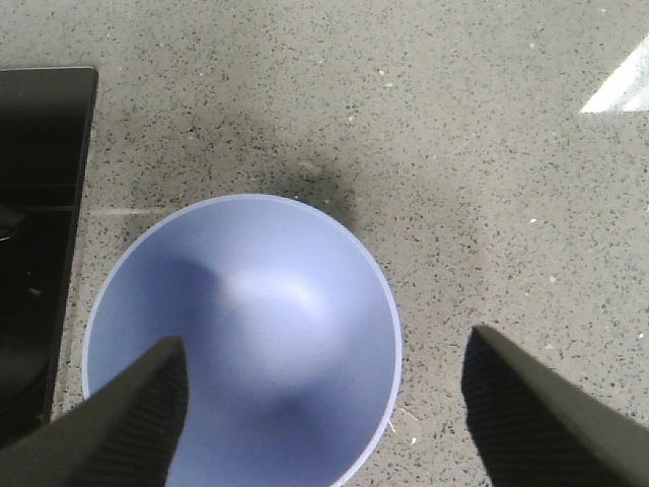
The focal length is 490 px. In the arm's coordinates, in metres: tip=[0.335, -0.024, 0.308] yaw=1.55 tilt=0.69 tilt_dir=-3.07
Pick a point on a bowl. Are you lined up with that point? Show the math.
Bowl: at (278, 301)
Going straight down, the gripper lands at: (354, 384)
Error right in the picture: about -0.044 m
Error up in the picture: about 0.049 m
Picture right, in the arm's axes = (cos(yaw), sin(yaw)) = (cos(1.55), sin(1.55)) = (0.021, 1.000)
Picture up, in the arm's axes = (-sin(yaw), cos(yaw)) = (-1.000, 0.021)
Move = error right * picture right + error up * picture up = -0.044 * (0.021, 1.000) + 0.049 * (-1.000, 0.021) = (-0.050, -0.043) m
Goal = tip + move = (0.335, -0.024) + (-0.050, -0.043) = (0.285, -0.067) m
Distance to move = sqrt((-0.050)^2 + (-0.043)^2) = 0.066 m
Lined up (within 0.02 m)? 0.066 >= 0.02, so no
